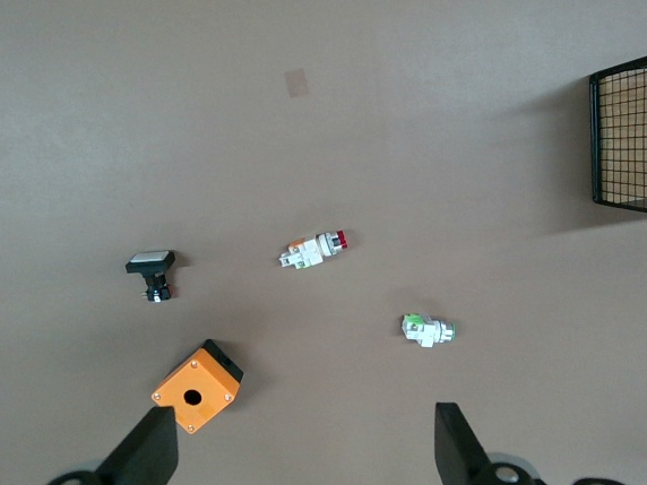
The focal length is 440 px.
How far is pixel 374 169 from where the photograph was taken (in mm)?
538

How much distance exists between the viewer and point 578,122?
524 millimetres

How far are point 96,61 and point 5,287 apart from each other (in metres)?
0.314

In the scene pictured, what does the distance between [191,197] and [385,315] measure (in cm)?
29.1

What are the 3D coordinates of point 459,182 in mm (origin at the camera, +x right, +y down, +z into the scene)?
(170, -74, 541)

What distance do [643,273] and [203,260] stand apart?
1.893 feet

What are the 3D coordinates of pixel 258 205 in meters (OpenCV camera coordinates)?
(-0.080, -0.046, 0.550)

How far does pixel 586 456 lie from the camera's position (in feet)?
2.040

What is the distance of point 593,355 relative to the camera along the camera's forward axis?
58.8cm

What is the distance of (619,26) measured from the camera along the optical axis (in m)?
0.501

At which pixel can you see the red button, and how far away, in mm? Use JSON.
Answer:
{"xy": [315, 250], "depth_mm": 528}

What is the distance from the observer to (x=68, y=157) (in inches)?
21.24

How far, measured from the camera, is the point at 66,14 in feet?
1.659

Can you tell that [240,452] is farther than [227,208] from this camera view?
Yes

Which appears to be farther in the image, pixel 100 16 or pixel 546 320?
pixel 546 320

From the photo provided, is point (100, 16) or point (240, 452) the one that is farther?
point (240, 452)

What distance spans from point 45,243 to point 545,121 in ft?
2.104

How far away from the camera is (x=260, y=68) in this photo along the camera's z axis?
1.690ft
